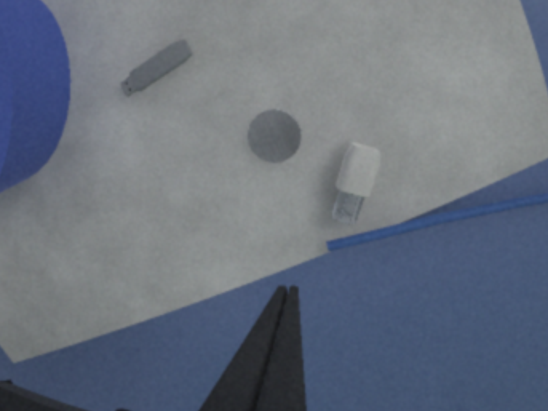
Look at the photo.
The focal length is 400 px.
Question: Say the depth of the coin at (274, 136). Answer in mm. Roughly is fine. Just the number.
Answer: 185

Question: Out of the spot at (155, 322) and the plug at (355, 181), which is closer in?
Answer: plug at (355, 181)

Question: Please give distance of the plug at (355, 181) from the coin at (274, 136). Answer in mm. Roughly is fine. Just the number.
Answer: 43

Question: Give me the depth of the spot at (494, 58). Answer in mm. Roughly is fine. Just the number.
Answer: 162

